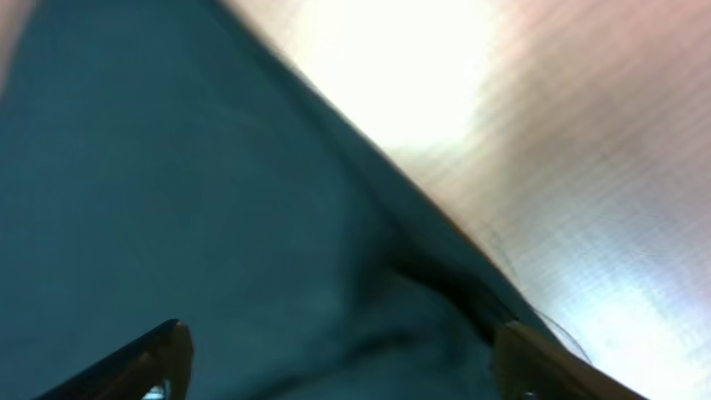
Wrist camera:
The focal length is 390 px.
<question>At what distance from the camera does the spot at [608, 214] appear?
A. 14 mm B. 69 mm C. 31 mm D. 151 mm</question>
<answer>D</answer>
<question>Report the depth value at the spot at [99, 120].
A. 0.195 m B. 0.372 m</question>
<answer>A</answer>
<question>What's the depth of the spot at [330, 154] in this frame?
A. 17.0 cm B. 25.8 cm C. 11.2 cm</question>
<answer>A</answer>
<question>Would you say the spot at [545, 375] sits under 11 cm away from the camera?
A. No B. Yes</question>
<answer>B</answer>
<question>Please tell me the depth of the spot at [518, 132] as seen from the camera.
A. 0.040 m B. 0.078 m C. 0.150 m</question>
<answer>C</answer>
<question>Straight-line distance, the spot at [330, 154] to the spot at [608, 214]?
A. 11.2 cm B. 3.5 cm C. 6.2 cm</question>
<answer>A</answer>
